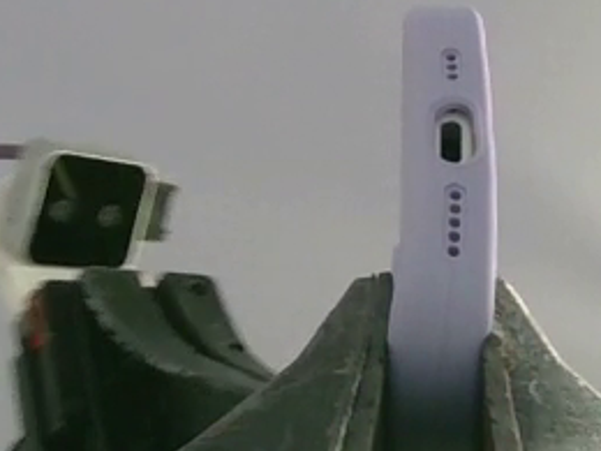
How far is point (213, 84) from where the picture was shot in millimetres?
846

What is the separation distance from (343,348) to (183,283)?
0.815 feet

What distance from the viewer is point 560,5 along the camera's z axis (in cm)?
91.4

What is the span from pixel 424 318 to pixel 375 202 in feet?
2.573

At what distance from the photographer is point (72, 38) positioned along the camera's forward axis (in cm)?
81.3

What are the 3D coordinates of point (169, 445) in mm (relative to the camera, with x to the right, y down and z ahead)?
(-37, 65, 308)

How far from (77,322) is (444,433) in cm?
22.8

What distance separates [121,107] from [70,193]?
47.6cm

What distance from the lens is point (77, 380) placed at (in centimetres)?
31.8

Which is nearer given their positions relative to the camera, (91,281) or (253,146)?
(91,281)

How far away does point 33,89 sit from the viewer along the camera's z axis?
0.812 metres

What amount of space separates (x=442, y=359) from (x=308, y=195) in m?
0.768

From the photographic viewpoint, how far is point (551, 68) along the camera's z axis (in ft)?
3.024

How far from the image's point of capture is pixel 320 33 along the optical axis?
0.862m

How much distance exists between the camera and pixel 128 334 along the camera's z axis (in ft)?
1.035

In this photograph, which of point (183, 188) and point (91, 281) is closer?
point (91, 281)

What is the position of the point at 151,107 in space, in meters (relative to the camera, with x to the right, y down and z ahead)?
(-0.118, -0.097, 0.836)

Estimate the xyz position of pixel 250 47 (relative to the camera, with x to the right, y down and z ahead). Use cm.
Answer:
(-3.9, -15.1, 84.8)

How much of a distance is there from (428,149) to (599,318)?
90.2 centimetres

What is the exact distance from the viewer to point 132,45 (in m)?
0.825
